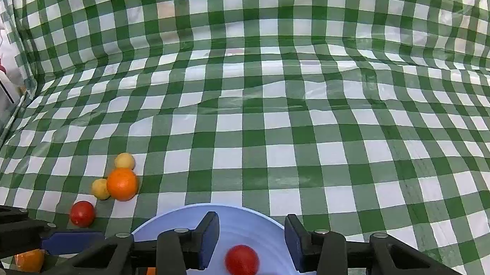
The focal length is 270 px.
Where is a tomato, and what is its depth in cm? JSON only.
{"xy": [241, 262], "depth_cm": 21.7}
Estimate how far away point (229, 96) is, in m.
0.378
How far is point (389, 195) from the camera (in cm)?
27.2
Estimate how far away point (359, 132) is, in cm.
32.4
